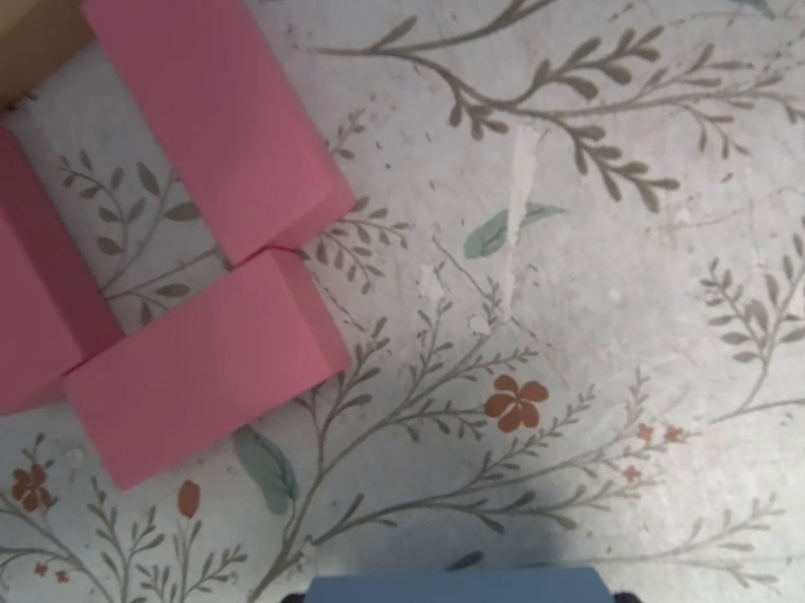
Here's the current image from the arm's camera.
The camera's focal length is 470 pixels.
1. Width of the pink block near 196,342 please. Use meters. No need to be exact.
Around 0.03 m across.
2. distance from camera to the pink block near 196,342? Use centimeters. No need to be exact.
About 10 cm from the camera.
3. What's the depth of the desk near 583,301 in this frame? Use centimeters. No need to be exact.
It's about 11 cm away.
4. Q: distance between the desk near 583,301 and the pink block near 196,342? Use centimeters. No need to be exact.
~9 cm
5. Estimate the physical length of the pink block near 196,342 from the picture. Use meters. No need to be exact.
It's 0.06 m long.
